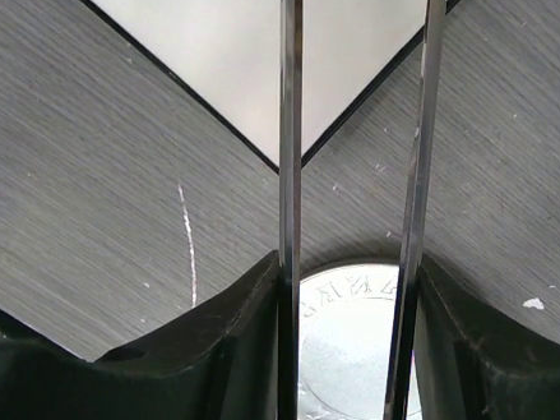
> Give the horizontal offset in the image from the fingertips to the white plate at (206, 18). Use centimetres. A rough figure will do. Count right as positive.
-6
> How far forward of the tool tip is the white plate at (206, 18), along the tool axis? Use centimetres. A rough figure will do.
10
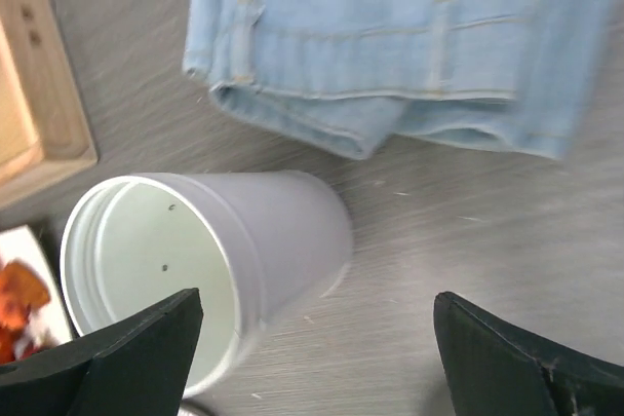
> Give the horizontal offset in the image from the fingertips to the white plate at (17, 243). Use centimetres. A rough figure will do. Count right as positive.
-32
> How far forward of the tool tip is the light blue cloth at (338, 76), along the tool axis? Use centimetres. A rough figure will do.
17
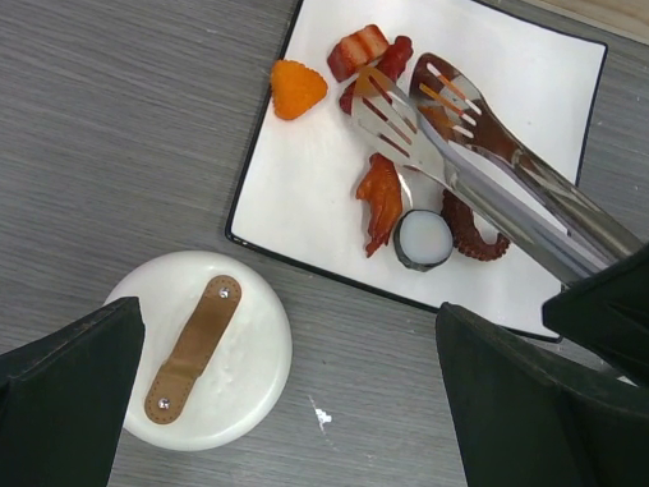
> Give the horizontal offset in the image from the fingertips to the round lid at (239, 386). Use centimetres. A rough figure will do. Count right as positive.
-3
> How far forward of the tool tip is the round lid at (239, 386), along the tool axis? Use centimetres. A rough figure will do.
3
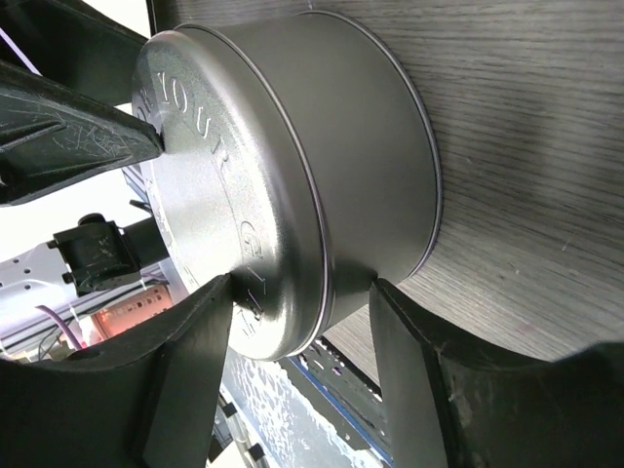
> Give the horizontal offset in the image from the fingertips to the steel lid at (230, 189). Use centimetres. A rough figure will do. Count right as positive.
-2
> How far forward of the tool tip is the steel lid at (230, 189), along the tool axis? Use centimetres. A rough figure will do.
1
